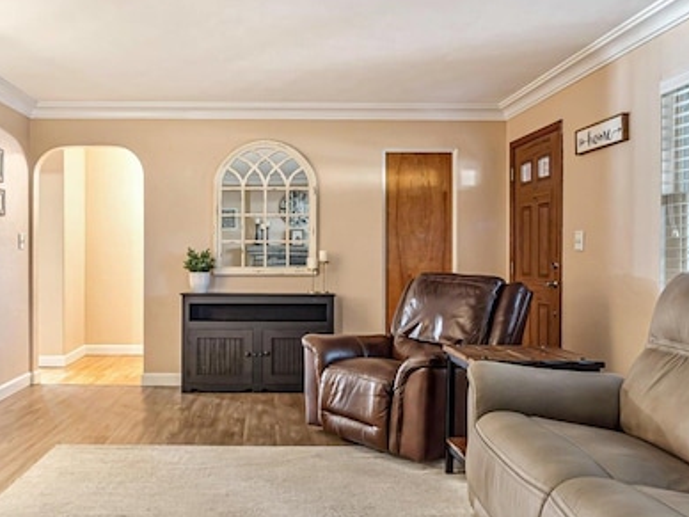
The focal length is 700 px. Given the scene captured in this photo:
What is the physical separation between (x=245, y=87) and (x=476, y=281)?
2.24m

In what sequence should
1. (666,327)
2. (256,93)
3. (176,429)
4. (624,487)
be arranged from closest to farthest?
(624,487) → (666,327) → (176,429) → (256,93)

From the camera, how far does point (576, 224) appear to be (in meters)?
4.67

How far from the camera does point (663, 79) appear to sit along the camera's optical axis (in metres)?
3.70

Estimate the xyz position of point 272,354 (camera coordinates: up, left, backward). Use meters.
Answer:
(-0.75, 0.57, -5.44)

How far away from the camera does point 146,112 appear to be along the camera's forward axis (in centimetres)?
561

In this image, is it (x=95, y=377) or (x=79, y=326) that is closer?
(x=95, y=377)

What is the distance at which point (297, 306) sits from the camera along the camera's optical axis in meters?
5.63

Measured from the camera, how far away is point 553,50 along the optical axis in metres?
4.36

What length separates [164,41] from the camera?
3.95 m

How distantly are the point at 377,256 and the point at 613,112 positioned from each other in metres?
2.23

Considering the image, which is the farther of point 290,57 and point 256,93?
point 256,93

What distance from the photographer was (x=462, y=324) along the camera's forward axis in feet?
13.4

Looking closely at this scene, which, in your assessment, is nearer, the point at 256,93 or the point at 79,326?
the point at 256,93

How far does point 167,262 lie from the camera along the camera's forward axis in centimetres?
568

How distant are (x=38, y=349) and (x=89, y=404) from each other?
1337 mm

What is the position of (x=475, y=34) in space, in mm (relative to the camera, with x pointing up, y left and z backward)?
(1246, -718, -3979)

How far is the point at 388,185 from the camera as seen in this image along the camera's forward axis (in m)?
5.86

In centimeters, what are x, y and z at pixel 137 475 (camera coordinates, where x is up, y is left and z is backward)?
(-104, 99, -325)

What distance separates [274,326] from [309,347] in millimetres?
1279

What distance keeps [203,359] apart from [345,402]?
1.87m

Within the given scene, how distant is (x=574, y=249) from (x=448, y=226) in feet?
4.61

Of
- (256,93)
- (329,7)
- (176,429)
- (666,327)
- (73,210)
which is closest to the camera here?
(666,327)
